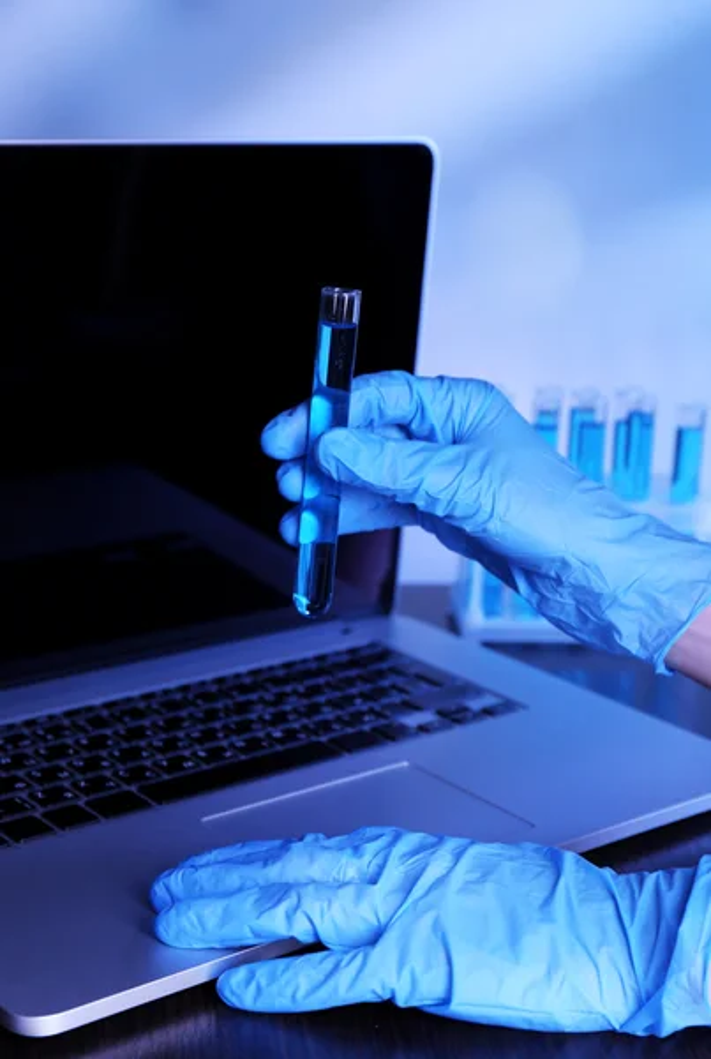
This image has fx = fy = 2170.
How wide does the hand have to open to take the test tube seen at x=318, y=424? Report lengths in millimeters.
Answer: 17 millimeters
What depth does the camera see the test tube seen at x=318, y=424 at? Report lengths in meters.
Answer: 0.864 meters
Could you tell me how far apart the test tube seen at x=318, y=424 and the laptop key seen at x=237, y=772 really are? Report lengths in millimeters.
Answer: 163 millimeters
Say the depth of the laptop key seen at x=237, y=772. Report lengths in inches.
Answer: 36.6 inches
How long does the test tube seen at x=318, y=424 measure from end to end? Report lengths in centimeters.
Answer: 12.7 centimeters
